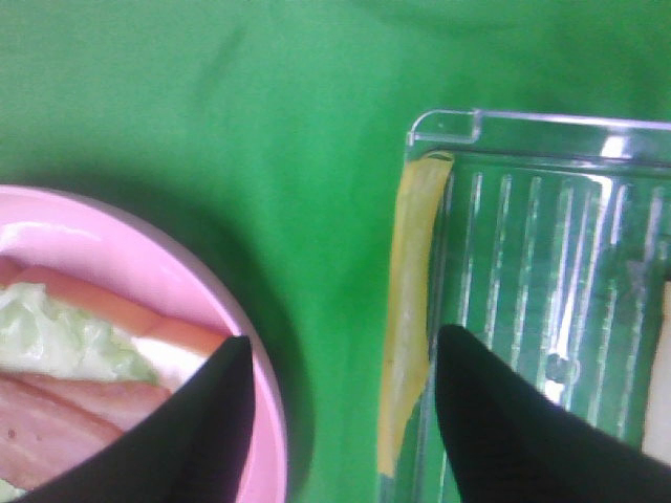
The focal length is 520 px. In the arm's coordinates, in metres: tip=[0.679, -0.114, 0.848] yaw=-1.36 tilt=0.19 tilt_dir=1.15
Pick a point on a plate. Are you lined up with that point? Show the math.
Plate: pixel (76, 235)
Where the gripper would land: (368, 245)
Offset right in the picture: about -0.124 m
Offset up in the picture: about 0.001 m
Picture right, in the arm's axes = (cos(yaw), sin(yaw)) = (cos(-1.36), sin(-1.36)) = (0.209, -0.978)
Picture up, in the arm's axes = (-sin(yaw), cos(yaw)) = (0.978, 0.209)
Move = offset right * picture right + offset up * picture up = -0.124 * (0.209, -0.978) + 0.001 * (0.978, 0.209) = (-0.025, 0.121) m
New position = tip + move = (0.679, -0.114) + (-0.025, 0.121) = (0.654, 0.007) m
Length of the move = sqrt((-0.025)^2 + 0.121^2) = 0.124 m
Lined up (within 0.02 m)? 0.124 >= 0.02, so no
